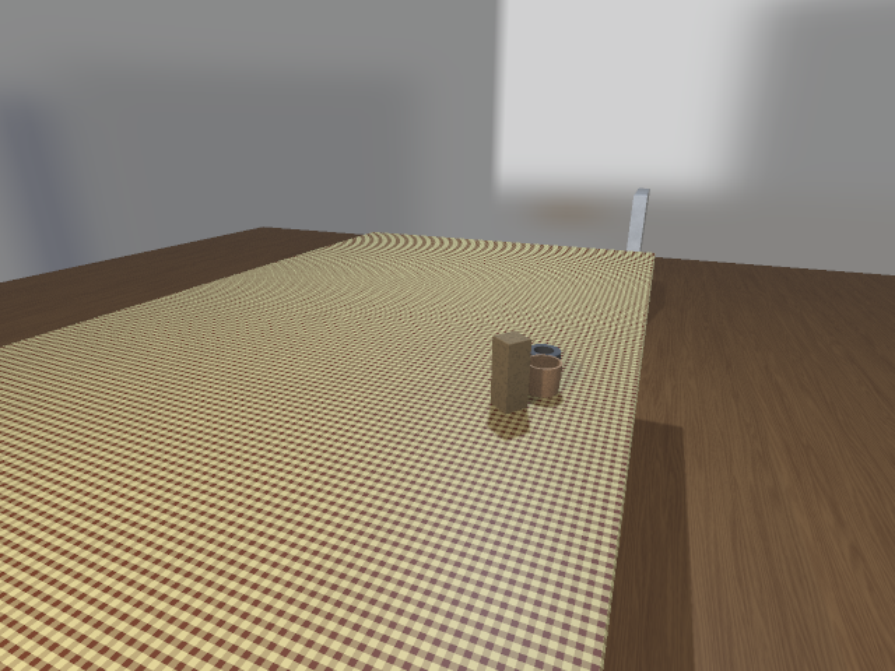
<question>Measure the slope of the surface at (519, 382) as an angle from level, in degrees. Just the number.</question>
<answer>90</answer>
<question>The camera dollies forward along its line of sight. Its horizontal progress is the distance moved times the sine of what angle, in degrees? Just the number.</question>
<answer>69</answer>
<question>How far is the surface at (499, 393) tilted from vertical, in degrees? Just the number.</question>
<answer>0</answer>
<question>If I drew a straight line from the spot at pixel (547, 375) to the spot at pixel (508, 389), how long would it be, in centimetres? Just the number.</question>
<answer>7.0</answer>
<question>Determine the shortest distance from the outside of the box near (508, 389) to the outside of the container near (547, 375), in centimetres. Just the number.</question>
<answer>2.4</answer>
